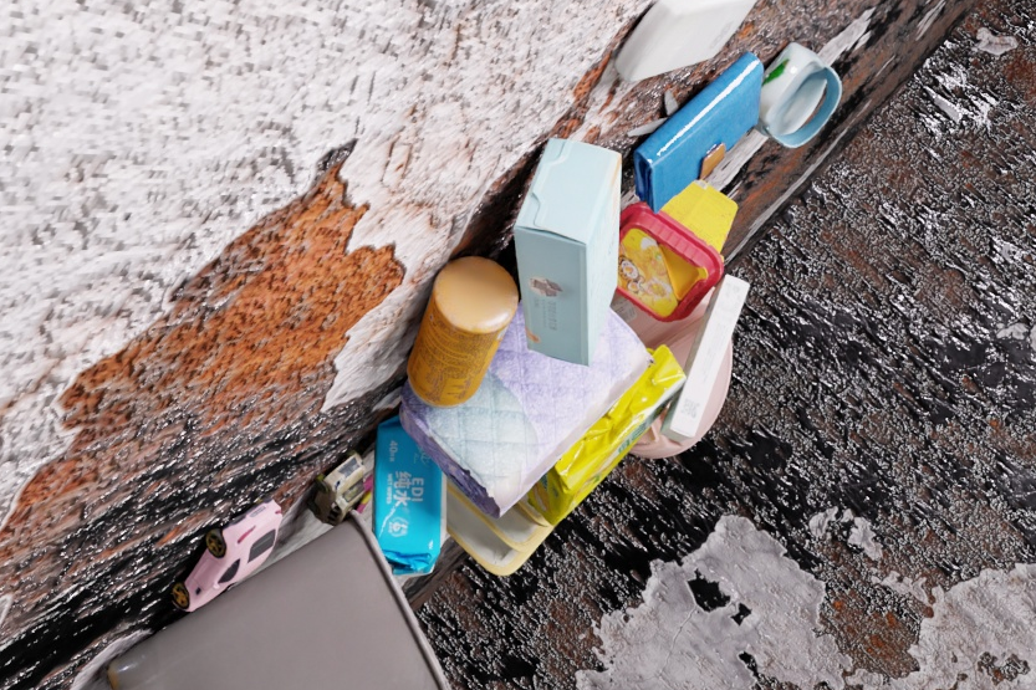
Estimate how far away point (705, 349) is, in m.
1.083
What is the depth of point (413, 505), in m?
0.964
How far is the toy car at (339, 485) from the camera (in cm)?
96.9
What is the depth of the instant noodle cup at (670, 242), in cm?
116.2
